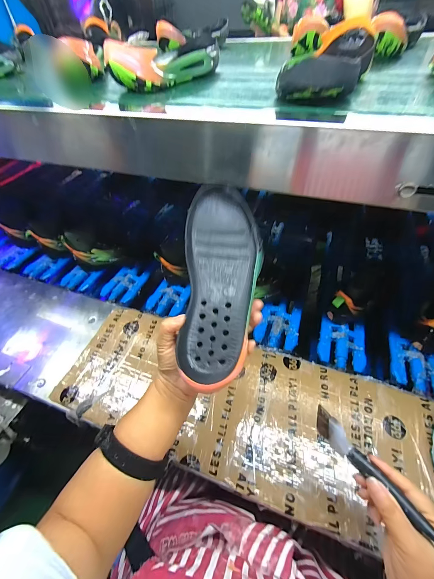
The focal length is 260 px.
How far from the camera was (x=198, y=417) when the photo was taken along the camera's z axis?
440 mm

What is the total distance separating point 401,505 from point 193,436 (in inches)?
10.92

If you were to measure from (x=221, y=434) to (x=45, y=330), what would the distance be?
456mm

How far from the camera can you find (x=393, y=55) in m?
0.486

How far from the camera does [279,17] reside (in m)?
1.006

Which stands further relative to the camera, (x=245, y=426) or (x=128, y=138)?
(x=128, y=138)

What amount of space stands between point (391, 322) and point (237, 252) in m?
0.571

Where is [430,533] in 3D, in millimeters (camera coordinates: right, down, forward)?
(198, 227, 240)

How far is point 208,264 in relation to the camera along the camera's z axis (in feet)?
1.110

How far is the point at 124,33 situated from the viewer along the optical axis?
1.215 m

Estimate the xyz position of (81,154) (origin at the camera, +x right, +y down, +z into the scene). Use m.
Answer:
(-0.516, -0.515, 0.981)

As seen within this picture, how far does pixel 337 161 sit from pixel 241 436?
2.117 feet

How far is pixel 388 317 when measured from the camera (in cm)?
69.3

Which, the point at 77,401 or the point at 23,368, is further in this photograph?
the point at 23,368

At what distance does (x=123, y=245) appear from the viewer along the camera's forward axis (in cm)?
74.1

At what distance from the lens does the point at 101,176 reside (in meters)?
1.202

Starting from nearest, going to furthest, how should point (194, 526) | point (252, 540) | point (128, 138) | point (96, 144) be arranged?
point (252, 540) < point (194, 526) < point (128, 138) < point (96, 144)

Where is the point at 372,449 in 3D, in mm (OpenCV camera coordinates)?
(241, 247, 398)

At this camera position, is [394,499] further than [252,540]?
No

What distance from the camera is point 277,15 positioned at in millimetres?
1005

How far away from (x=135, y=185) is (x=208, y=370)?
102.6 centimetres

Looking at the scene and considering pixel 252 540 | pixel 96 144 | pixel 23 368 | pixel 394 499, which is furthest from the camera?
pixel 96 144

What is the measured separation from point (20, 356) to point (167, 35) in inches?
30.10
